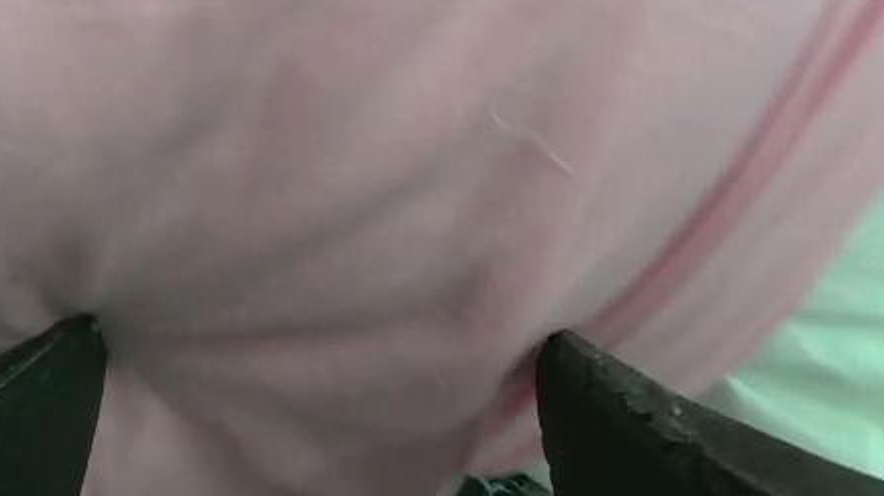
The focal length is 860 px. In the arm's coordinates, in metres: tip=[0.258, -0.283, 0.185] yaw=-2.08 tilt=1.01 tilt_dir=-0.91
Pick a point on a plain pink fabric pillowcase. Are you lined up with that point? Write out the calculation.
Plain pink fabric pillowcase: at (192, 44)
Going straight down, the gripper lands at: (311, 336)
Error right in the picture ≈ -0.025 m
Error up in the picture ≈ 0.045 m
Picture right, in the arm's axes = (cos(yaw), sin(yaw)) = (cos(-2.08), sin(-2.08)) = (-0.487, -0.873)
Picture up, in the arm's axes = (-sin(yaw), cos(yaw)) = (0.873, -0.487)
Move = error right × picture right + error up × picture up = -0.025 × (-0.487, -0.873) + 0.045 × (0.873, -0.487) = (0.051, 0.000) m
New position = tip + move = (0.258, -0.283) + (0.051, 0.000) = (0.309, -0.283) m
Distance to move = √(0.051² + 0.000²) = 0.051 m
Lined up (within 0.02 m)? 0.051 ≥ 0.02, so no
